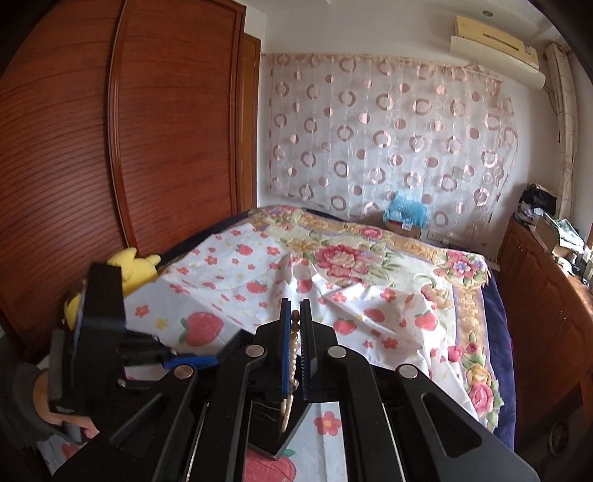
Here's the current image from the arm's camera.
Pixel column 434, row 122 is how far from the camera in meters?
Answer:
1.34
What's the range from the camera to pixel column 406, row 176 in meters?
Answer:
1.69
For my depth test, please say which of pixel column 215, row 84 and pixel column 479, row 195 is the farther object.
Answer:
pixel column 479, row 195
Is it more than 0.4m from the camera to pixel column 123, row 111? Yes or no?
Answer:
Yes.
